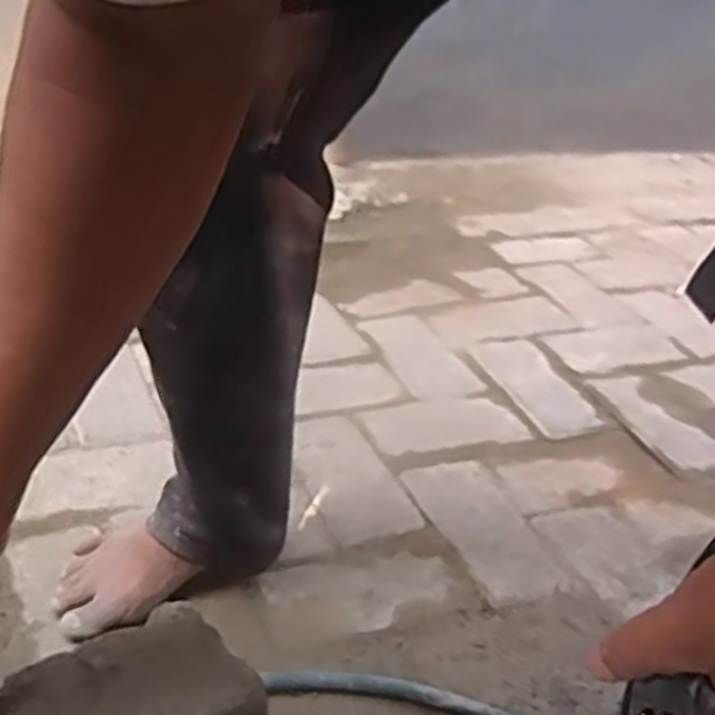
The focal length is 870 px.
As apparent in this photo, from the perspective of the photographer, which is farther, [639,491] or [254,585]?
[639,491]

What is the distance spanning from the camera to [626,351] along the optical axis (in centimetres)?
123.2

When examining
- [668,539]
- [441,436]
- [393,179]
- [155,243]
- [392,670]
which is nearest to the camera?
[155,243]

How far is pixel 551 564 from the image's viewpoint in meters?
0.88

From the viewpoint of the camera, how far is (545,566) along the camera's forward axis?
87.6 cm

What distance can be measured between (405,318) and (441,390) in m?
0.18

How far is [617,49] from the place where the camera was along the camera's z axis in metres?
1.72

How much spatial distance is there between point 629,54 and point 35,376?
1.59 metres

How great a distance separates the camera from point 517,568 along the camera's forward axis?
0.87 metres

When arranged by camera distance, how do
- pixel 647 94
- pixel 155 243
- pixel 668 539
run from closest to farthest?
pixel 155 243 → pixel 668 539 → pixel 647 94

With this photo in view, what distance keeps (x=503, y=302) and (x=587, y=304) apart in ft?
0.42

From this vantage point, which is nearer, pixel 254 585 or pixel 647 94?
pixel 254 585

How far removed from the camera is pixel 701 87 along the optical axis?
1832 millimetres

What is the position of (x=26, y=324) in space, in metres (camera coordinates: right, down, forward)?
(-0.145, -0.014, 0.377)

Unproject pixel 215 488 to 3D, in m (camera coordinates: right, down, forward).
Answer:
(-0.119, 0.111, 0.712)

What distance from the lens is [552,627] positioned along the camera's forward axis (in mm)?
809

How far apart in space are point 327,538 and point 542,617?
0.733 ft

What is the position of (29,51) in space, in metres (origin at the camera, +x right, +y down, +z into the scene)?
(-0.132, -0.120, 0.359)

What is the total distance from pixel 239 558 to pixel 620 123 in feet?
4.31

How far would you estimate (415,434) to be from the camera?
40.39 inches

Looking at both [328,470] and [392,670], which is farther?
[328,470]

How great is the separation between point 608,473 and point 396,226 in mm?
613

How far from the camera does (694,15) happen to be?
1.76 m
